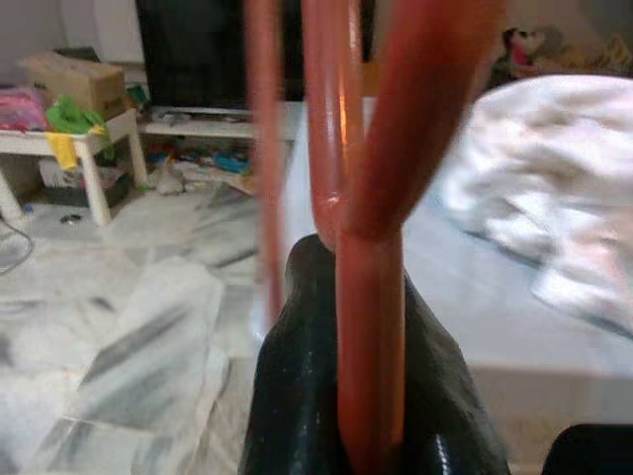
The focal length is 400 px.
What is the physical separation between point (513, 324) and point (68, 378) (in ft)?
3.734

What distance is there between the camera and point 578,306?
0.241 meters

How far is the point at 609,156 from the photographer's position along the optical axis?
21.8 centimetres

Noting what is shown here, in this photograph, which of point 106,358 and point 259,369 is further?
point 106,358

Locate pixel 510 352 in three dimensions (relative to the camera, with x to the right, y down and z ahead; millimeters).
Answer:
(104, 64, 220)

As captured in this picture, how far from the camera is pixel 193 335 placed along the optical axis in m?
1.176

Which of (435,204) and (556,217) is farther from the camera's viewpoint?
(435,204)

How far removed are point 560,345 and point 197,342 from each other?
3.532ft

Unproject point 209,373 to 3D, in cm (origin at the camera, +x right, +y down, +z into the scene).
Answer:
(-29.5, 36.3, 106.5)

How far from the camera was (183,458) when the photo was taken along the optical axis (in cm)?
87.4

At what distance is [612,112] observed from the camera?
0.764 ft

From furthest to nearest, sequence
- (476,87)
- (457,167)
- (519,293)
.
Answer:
(457,167) → (519,293) → (476,87)

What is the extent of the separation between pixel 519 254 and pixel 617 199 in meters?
0.075

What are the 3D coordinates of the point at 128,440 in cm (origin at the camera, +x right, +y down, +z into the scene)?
(-43.2, 45.8, 90.0)

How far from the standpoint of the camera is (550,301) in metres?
0.253

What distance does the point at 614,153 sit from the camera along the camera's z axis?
0.218 meters

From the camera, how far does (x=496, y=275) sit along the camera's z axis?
0.923ft

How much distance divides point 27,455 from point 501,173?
1080mm

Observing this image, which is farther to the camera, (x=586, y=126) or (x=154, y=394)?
(x=154, y=394)

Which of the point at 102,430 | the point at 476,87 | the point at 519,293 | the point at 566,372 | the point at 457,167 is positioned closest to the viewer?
the point at 476,87

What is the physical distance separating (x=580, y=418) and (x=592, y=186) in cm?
12.8

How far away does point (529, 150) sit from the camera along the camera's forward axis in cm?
26.1

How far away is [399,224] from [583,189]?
0.225 metres
